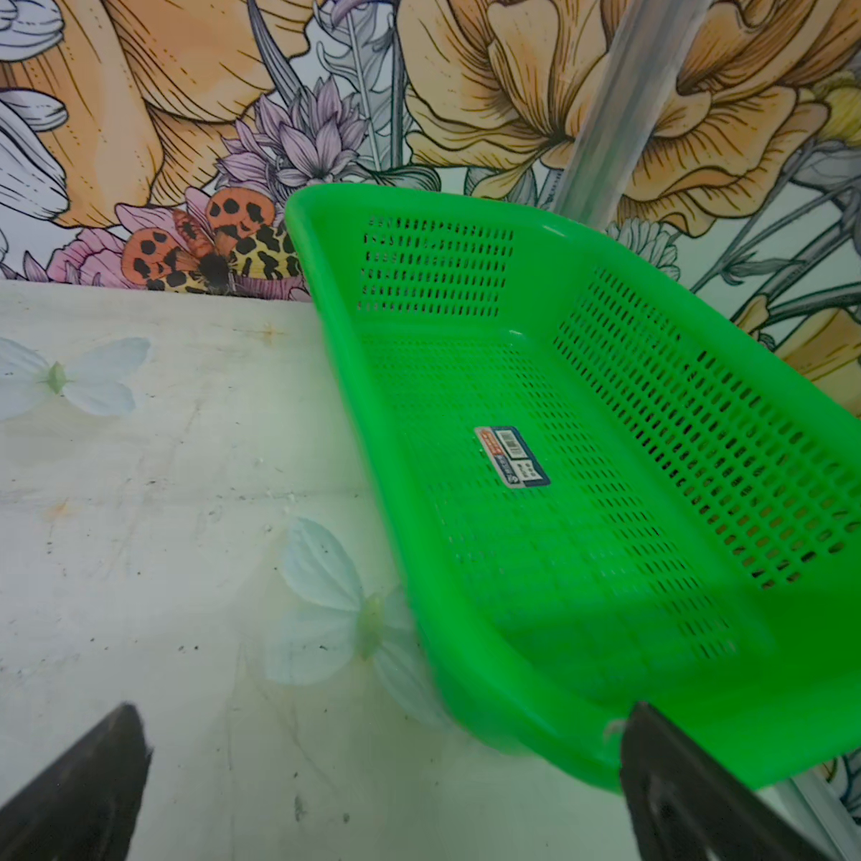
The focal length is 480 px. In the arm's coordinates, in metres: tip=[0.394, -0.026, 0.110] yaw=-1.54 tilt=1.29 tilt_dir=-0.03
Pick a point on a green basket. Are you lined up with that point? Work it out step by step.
Green basket: at (737, 569)
Going straight down, the gripper lands at: (321, 849)
Gap right in the picture ≈ 0.230 m
Gap up in the picture ≈ 0.124 m
Picture right, in the arm's axes = (cos(yaw), sin(yaw)) = (cos(-1.54), sin(-1.54)) = (0.031, -1.000)
Picture up, in the arm's axes = (-sin(yaw), cos(yaw)) = (1.000, 0.031)
Move = gap right × picture right + gap up × picture up = 0.230 × (0.031, -1.000) + 0.124 × (1.000, 0.031) = (0.131, -0.226) m
New position = tip + move = (0.394, -0.026) + (0.131, -0.226) = (0.525, -0.252) m
Length of the move = √(0.131² + (-0.226)²) = 0.261 m
Lined up (within 0.02 m)? 0.261 ≥ 0.02, so no
